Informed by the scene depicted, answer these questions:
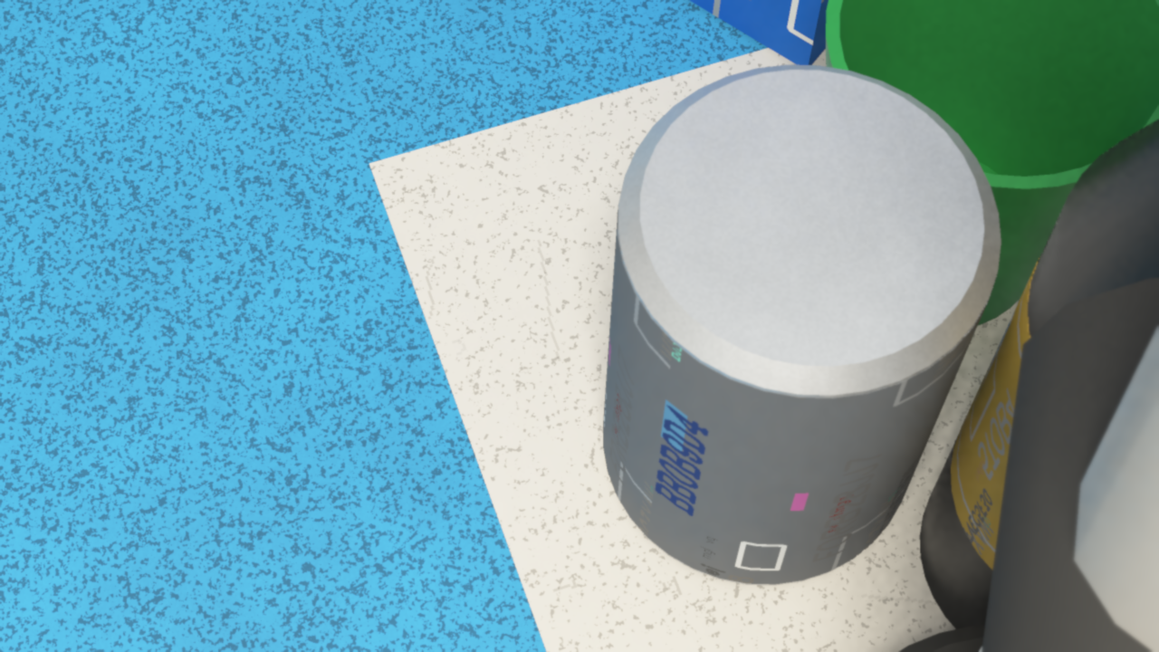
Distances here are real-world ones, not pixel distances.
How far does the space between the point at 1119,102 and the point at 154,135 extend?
0.24 metres

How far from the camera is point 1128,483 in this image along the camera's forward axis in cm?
23.4

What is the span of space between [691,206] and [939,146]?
0.167 feet

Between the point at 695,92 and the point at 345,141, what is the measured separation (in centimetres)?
14.7

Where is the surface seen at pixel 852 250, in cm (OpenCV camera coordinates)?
(5.2, -1.4, 37.0)

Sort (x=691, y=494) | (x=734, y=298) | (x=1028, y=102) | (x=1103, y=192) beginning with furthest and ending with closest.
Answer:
(x=1028, y=102), (x=691, y=494), (x=734, y=298), (x=1103, y=192)

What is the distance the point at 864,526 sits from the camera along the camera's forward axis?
434 mm

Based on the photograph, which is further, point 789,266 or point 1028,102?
point 1028,102

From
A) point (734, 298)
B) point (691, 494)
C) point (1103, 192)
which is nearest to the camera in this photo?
point (1103, 192)

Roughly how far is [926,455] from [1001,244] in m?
0.06

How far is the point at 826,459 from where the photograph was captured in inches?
15.25

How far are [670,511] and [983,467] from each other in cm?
7.2

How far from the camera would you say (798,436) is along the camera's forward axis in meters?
0.38

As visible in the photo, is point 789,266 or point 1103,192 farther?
point 789,266

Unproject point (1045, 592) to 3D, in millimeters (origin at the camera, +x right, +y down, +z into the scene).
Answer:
(63, 36, 263)

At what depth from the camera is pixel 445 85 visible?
519 millimetres

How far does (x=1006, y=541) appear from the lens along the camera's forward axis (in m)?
0.28

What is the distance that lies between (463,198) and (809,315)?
0.523 ft

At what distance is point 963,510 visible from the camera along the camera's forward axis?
41.6 centimetres

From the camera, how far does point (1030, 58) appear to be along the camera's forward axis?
47.1 centimetres

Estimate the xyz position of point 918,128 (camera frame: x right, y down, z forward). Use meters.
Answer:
(0.066, -0.039, 0.383)

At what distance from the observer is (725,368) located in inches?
14.25
